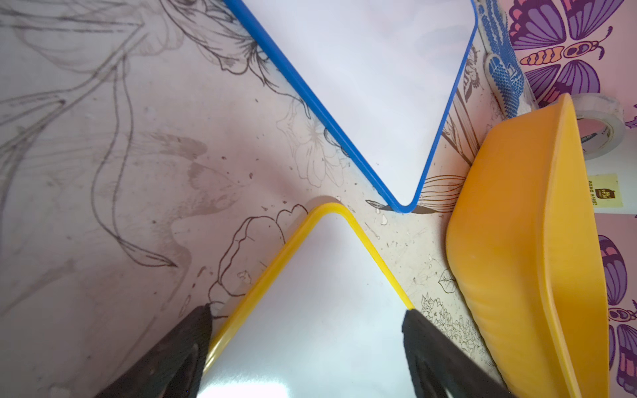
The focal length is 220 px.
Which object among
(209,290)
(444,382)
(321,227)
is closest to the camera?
(444,382)

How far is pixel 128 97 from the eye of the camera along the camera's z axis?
0.084 metres

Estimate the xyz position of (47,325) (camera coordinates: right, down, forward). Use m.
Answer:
(-0.081, 0.038, 0.069)

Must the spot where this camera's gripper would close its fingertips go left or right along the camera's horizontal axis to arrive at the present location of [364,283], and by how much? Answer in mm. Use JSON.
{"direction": "right", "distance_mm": 37}

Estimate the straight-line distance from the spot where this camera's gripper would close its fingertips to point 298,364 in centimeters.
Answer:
3.9

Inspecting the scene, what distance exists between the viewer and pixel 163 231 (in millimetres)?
87

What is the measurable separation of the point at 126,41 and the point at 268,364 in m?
0.142

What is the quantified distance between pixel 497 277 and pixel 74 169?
255 mm

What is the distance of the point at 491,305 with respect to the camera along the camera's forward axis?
0.189 metres

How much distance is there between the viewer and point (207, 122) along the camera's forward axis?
0.098 meters

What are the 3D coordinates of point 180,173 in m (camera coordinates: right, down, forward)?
(-0.052, -0.008, 0.092)

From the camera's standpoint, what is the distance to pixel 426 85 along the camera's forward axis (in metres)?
0.199

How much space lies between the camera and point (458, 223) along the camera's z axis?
19.8 centimetres

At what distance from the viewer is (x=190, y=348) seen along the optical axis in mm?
79

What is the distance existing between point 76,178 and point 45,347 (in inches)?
1.97

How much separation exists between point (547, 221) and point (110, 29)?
25.4 centimetres

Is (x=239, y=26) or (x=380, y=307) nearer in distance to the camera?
(x=239, y=26)

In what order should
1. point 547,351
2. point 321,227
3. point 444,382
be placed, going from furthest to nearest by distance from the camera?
point 547,351 → point 321,227 → point 444,382

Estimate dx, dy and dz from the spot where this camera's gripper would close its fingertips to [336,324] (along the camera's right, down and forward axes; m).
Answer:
(0.016, 0.021, 0.036)

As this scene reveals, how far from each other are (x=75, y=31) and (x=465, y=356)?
16.1 cm

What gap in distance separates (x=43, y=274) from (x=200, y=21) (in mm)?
106

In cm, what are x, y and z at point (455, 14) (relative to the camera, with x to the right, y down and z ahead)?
(16.1, -18.3, 24.1)

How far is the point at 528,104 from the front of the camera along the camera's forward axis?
0.377m

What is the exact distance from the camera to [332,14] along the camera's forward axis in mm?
139

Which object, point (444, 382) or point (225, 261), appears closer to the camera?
point (444, 382)

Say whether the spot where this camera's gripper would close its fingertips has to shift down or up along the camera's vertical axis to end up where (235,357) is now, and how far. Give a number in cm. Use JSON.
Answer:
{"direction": "down", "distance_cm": 1.7}
